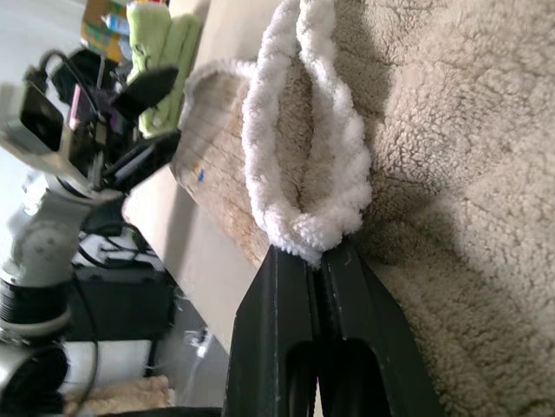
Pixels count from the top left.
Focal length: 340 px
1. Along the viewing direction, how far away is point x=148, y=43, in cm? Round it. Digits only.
39
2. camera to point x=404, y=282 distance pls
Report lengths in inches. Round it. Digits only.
3
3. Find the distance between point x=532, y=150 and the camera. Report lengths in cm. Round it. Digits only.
6
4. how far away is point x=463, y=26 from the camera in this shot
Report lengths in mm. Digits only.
73
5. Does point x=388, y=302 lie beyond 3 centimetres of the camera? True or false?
true
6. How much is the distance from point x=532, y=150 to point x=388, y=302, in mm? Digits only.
39
